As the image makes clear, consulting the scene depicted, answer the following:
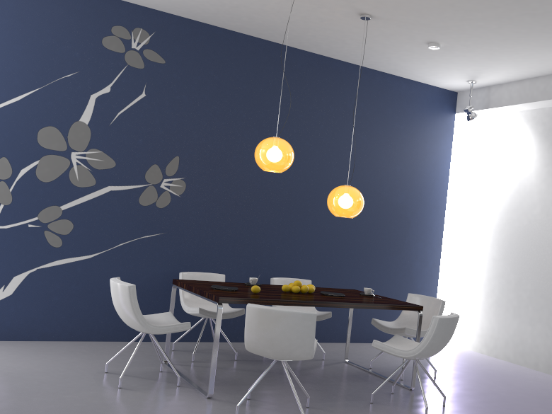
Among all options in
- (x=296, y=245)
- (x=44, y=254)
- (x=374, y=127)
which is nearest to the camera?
(x=44, y=254)

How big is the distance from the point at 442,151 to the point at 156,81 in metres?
4.06

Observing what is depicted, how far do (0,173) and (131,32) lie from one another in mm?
1926

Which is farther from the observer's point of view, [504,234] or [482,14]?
[504,234]

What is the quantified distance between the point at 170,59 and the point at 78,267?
238cm

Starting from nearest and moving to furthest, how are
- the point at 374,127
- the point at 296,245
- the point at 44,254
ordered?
1. the point at 44,254
2. the point at 296,245
3. the point at 374,127

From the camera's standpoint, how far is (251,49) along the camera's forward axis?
720 centimetres

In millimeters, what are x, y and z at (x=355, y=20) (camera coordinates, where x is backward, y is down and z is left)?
(-6258, -1863, -798)

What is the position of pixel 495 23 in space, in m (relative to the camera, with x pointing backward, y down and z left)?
(-5.86, -1.73, -2.07)

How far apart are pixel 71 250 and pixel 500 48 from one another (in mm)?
4893

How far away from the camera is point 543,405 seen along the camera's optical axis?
223 inches

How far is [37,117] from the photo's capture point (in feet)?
20.3

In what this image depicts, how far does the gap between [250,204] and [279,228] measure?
0.48 meters

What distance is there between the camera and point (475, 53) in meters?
6.83

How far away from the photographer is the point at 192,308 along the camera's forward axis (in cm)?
610

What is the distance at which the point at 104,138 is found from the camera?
255 inches

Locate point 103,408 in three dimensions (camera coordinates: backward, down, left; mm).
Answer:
(-4351, 1382, 1178)

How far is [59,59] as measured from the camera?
6255mm

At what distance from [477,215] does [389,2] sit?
12.6 ft

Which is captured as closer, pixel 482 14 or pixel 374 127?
pixel 482 14

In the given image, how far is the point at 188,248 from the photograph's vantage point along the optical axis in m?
6.91

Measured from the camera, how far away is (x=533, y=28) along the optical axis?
586 cm
